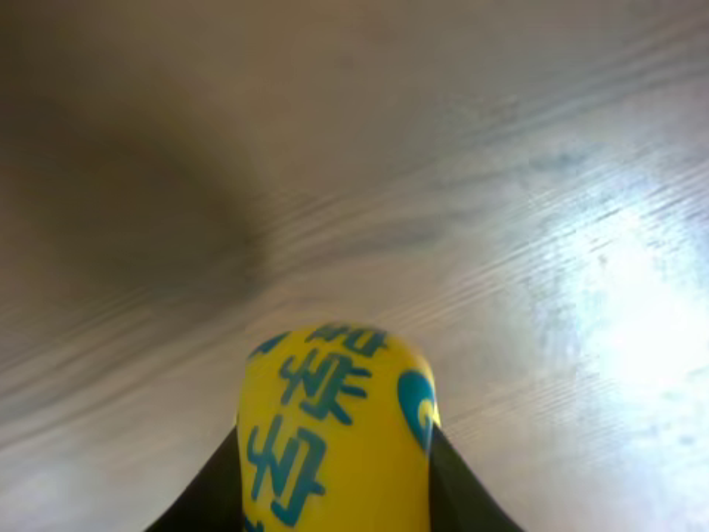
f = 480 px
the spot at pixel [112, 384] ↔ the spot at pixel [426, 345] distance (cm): 11.4
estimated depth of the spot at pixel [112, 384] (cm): 17.0
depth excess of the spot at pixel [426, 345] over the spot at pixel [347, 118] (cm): 3.4
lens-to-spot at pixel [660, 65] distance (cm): 13.7
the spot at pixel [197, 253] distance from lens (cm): 15.1
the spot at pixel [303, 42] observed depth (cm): 12.8
